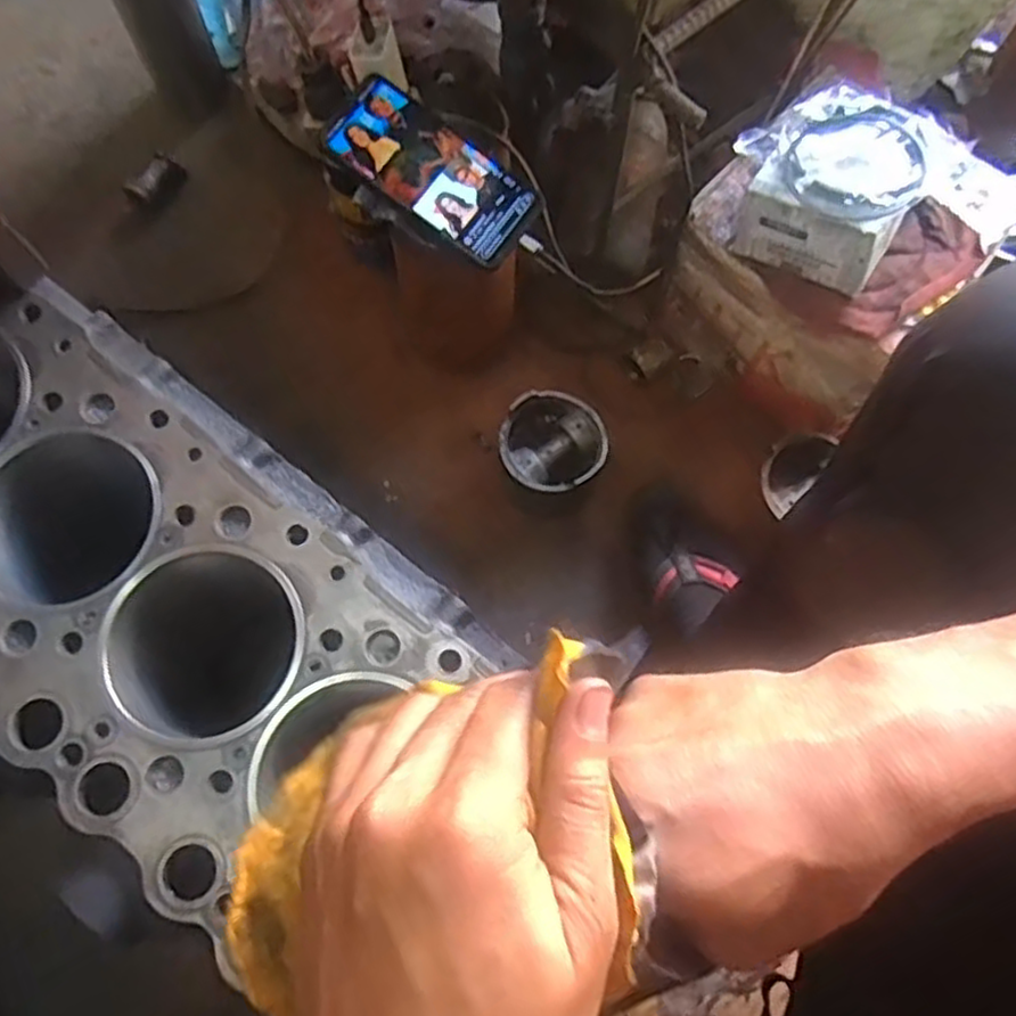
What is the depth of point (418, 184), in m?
0.601
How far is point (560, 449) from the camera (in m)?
0.688
